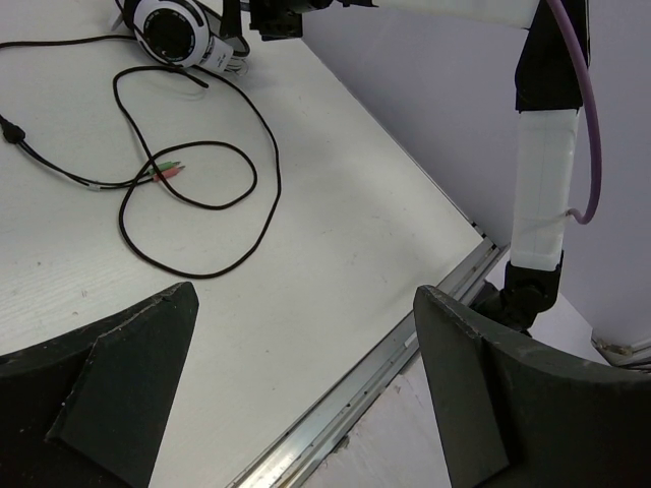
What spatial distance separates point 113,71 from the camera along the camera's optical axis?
0.52 metres

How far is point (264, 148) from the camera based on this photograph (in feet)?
1.93

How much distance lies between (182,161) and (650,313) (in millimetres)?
827

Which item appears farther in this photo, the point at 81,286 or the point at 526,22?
the point at 526,22

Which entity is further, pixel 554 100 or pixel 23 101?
pixel 23 101

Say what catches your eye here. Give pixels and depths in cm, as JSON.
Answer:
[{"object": "white headphones", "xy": [178, 33], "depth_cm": 52.7}]

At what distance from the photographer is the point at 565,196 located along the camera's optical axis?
1.452ft

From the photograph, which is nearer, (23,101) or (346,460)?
(346,460)

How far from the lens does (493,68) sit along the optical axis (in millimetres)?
726

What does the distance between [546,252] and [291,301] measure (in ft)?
1.01

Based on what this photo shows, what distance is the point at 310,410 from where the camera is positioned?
0.39 metres

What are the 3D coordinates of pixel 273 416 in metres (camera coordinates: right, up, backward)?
(-0.041, -0.156, -0.369)

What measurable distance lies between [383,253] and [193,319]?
46.2 centimetres

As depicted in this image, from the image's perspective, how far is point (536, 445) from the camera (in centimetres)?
6.6

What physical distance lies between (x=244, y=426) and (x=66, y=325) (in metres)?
0.17

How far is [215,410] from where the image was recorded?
13.63 inches

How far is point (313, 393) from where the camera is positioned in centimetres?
40.3

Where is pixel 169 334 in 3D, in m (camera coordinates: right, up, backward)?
(-0.047, -0.028, -0.126)
